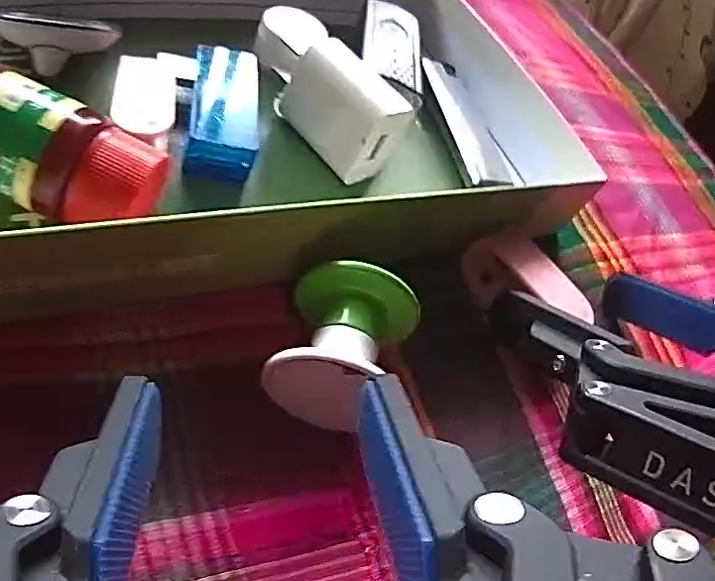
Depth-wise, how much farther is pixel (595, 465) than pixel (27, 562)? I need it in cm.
Along the optical axis, pixel (595, 465) is offset behind pixel (27, 562) by 6.4 centimetres.
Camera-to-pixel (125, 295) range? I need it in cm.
Seen from the camera, pixel (125, 295) lies at a depth of 14.3 centimetres.
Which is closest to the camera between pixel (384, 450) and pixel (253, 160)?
Of pixel (384, 450) and pixel (253, 160), the lower depth value goes to pixel (384, 450).
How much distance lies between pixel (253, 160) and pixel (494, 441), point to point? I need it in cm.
Between pixel (253, 160) and pixel (494, 441), the distance is 11.2 centimetres.
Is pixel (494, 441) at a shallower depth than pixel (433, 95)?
Yes.
